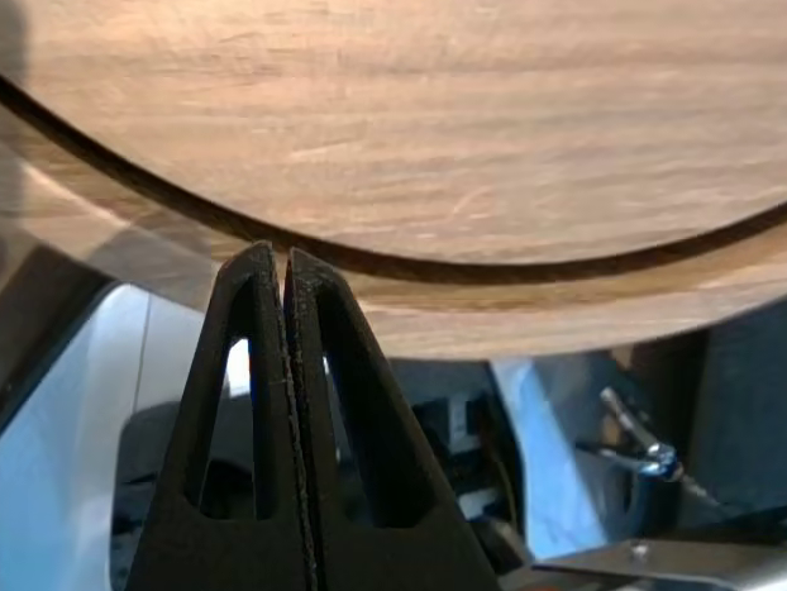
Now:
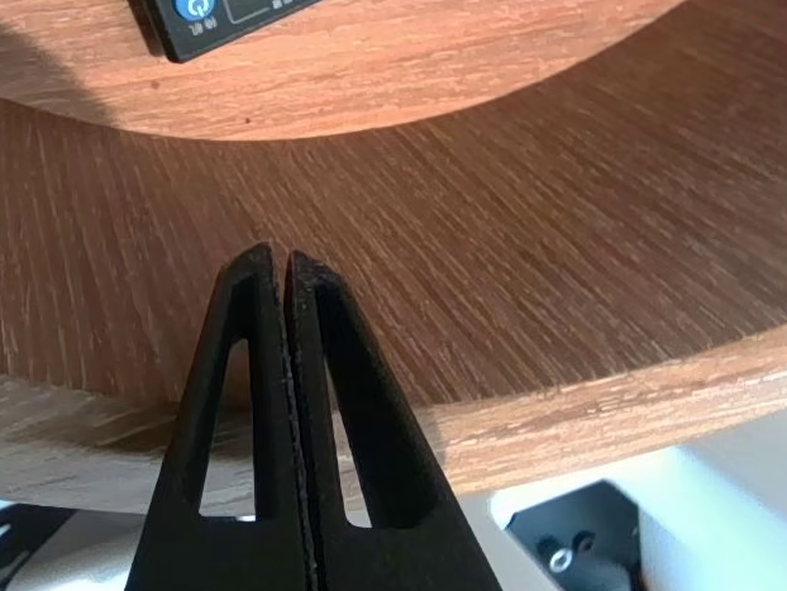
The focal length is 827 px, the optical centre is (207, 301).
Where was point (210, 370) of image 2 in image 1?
on the gripper
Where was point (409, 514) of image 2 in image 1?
on the gripper
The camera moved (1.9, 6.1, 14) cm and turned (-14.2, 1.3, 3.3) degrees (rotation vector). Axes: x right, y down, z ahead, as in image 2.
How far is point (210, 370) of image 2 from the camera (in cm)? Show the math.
In image 1: it moves with the camera, so can't triangulate
Depth ≈ 10.8 cm
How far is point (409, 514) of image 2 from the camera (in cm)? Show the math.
In image 1: it moves with the camera, so can't triangulate
Depth ≈ 8.9 cm
